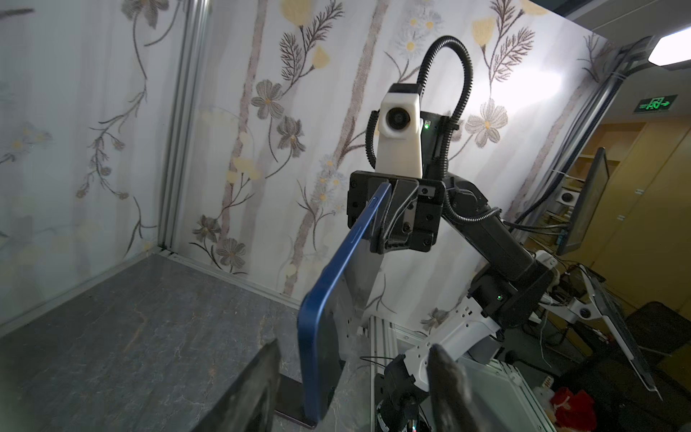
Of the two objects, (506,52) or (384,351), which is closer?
(506,52)

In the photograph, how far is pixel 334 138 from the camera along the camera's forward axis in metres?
0.694

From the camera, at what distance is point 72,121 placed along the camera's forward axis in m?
0.471

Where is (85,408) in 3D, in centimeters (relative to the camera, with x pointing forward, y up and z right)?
(38.8, -29.3, -43.3)

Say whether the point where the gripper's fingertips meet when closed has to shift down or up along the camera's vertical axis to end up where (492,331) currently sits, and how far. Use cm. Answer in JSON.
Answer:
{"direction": "down", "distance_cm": 14.4}

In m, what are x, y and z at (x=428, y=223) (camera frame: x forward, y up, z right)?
(0.252, -0.010, 0.079)

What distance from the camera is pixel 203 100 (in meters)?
0.686

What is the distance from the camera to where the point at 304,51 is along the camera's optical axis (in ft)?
2.083

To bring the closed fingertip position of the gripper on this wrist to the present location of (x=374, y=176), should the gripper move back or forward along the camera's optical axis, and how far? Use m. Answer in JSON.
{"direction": "forward", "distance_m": 0.151}

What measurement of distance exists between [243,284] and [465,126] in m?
0.793

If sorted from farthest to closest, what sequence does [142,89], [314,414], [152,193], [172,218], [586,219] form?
[172,218], [152,193], [586,219], [142,89], [314,414]

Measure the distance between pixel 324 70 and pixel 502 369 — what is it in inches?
42.61

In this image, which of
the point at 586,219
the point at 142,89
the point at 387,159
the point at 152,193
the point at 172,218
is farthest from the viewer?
the point at 172,218

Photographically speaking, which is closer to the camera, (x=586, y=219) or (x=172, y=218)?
(x=586, y=219)

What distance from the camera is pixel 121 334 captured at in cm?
50.0

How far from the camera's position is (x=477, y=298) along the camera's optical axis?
17.42 inches

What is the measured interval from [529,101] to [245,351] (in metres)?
0.930

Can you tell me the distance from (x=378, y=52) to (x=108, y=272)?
870 millimetres

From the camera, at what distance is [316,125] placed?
686 millimetres

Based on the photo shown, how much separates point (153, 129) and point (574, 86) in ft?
3.653

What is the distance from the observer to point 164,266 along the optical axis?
2.291 ft

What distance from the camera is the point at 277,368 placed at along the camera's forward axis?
0.093 meters

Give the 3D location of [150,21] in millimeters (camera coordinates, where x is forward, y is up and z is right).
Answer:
(538, 400, -453)

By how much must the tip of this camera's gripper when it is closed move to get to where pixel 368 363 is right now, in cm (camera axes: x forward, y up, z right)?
(57.8, -33.9, 4.3)

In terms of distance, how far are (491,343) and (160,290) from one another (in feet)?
2.549

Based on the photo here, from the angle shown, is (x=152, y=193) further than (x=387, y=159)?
Yes

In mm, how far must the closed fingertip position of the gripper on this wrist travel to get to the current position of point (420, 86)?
209
